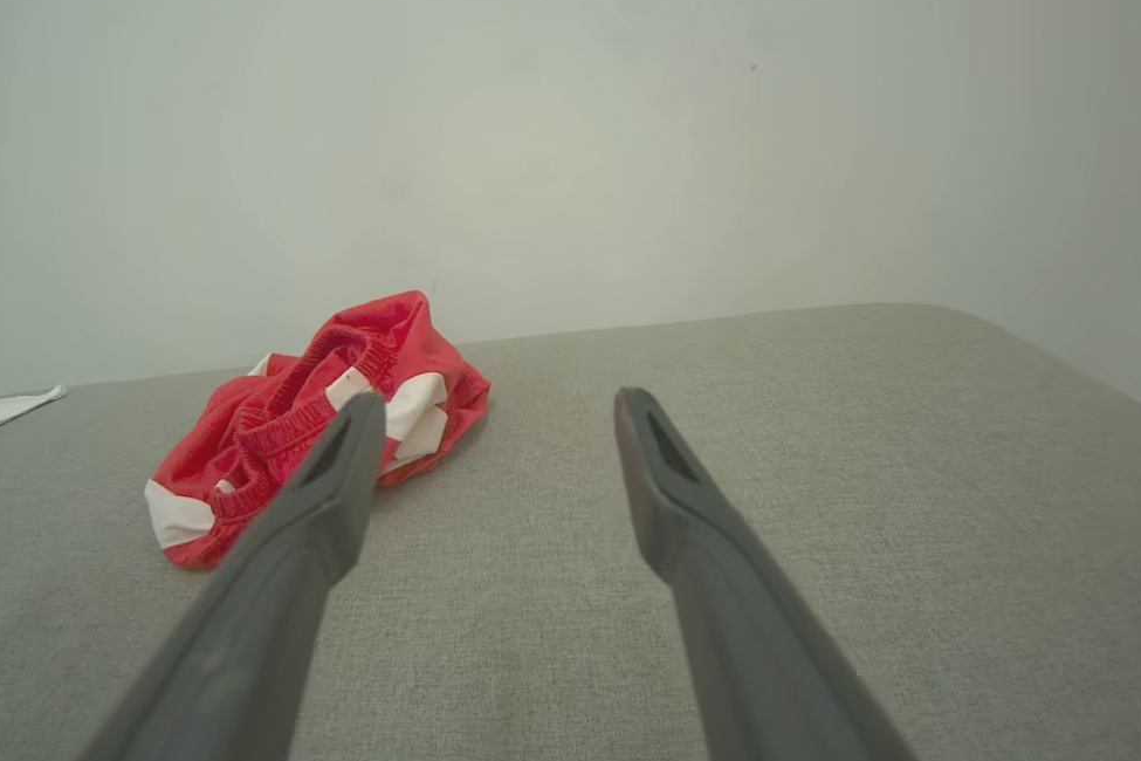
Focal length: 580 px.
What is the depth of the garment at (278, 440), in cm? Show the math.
Physical size ≈ 17.6 cm
Endpoints: (147, 503), (459, 355)
Size in the image = √((459 - 147)² + (503 - 355)²) = 345 px
Distance from the camera = focal length · physical size / size in the image = 580 · 17.6 / 345 = 29.6 cm
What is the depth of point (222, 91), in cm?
63.3
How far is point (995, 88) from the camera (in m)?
0.573
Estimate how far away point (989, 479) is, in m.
0.270
